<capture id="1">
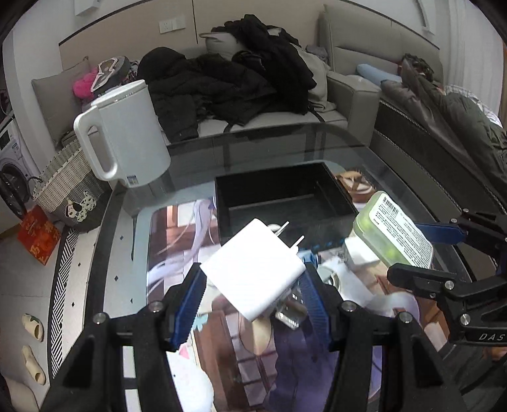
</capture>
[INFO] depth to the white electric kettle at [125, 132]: 333mm
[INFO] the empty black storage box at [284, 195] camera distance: 345mm
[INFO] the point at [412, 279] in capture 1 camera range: 97mm
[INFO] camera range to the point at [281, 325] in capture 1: 209mm
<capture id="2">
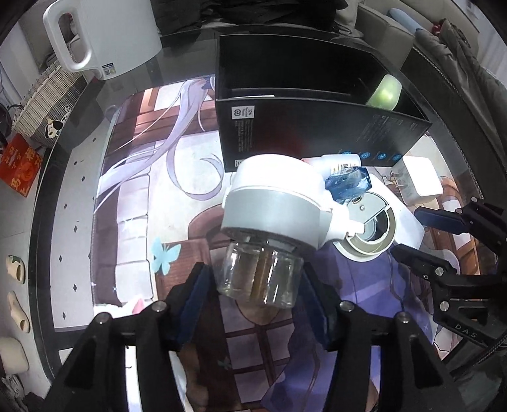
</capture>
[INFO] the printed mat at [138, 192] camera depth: 153mm
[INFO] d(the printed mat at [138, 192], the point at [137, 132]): 76mm
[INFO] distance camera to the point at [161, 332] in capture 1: 61mm
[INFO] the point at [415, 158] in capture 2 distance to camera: 156mm
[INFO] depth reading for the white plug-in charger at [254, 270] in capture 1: 95mm
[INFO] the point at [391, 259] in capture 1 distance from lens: 115mm
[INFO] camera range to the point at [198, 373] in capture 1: 168mm
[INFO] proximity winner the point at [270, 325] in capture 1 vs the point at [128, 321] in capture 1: the point at [128, 321] in capture 1
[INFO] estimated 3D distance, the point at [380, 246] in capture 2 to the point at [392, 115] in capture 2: 95mm
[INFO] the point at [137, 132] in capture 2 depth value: 180mm
